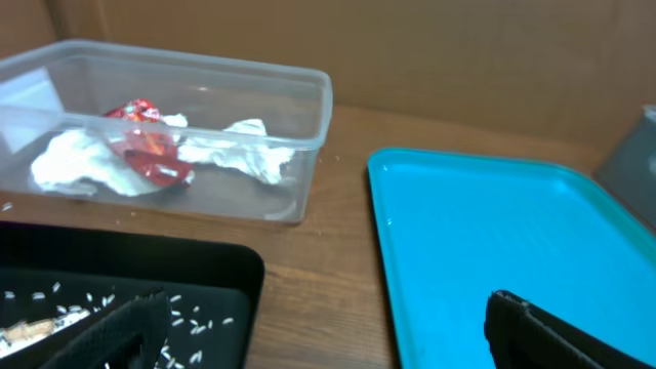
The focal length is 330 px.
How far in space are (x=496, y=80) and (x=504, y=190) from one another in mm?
218

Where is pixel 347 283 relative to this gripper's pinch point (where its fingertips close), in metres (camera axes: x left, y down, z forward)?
(-0.016, 0.048, 0.185)

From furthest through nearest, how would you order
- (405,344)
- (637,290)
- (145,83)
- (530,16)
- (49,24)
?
(49,24), (530,16), (145,83), (637,290), (405,344)

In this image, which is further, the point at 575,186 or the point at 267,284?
the point at 575,186

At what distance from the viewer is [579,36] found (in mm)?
490

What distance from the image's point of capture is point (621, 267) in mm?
333

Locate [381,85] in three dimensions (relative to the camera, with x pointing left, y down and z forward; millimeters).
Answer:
(-87, -169, 561)

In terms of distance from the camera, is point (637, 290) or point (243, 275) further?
point (637, 290)

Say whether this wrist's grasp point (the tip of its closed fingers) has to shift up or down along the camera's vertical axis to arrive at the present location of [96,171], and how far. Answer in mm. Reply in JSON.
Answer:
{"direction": "up", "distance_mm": 47}

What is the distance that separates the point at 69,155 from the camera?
0.944 feet

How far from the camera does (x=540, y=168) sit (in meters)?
0.452

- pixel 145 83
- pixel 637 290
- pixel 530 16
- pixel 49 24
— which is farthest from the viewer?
pixel 49 24

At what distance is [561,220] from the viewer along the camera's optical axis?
1.256 feet

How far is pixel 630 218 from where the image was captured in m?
0.377

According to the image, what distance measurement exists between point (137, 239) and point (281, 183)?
11.7 cm

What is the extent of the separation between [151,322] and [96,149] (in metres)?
0.255

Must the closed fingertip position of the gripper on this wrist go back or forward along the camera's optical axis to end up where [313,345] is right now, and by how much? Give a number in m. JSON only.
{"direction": "forward", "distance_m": 0.137}

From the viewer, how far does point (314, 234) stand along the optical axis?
321mm

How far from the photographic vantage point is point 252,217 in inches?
12.73

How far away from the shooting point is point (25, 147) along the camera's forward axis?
0.924 ft

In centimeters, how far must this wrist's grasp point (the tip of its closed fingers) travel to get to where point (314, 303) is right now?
17.5

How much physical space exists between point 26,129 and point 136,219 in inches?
4.35

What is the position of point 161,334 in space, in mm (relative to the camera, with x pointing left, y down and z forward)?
(46, 41, 91)

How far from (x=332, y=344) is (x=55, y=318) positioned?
188 millimetres

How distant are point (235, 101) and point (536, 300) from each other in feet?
1.274

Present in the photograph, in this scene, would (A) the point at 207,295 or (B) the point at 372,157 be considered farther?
(B) the point at 372,157

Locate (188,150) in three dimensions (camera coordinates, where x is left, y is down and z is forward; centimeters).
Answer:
(11.5, -2.9, 26.9)
